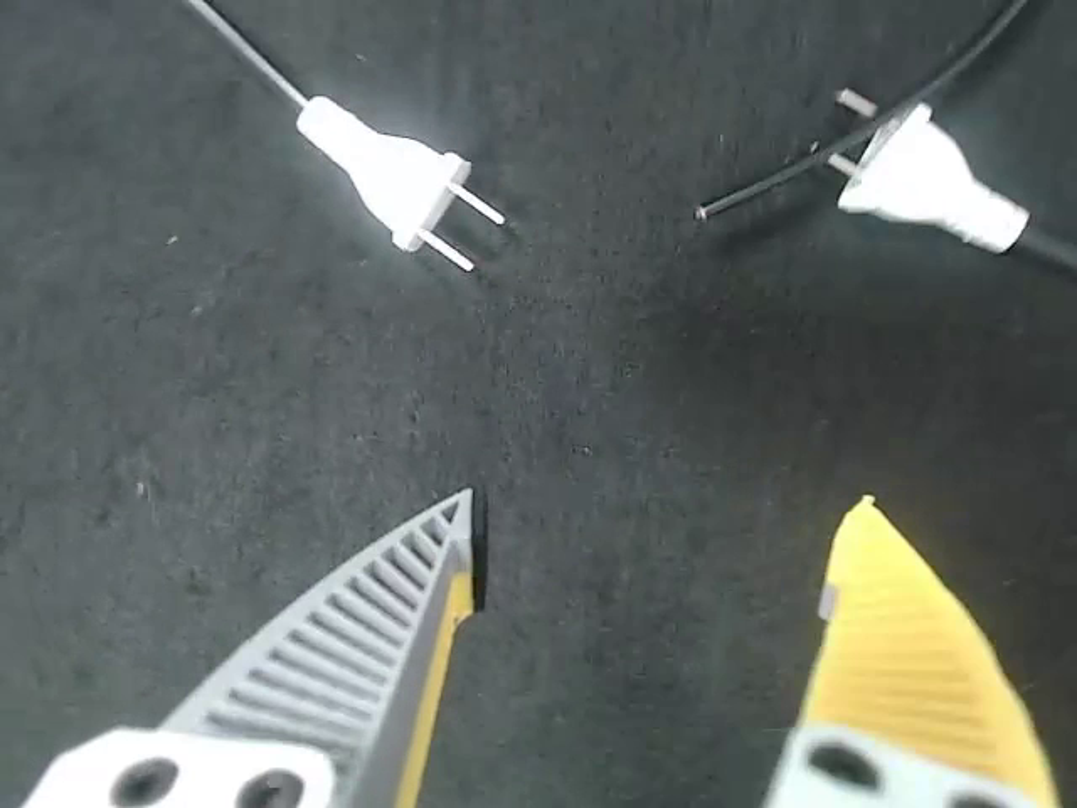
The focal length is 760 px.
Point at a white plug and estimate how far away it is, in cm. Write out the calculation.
Location: (401, 177)
Edges: (379, 219), (414, 140)
Size in pixels = √((414 - 379)² + (219 - 140)²) = 86 px
Actual size ≈ 1.9 cm
Depth = focal length × actual size / size in pixels = 760 × 1.9 / 86 = 16.8 cm
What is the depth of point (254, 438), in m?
0.193
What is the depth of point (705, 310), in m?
0.181
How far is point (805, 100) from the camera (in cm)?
17.3
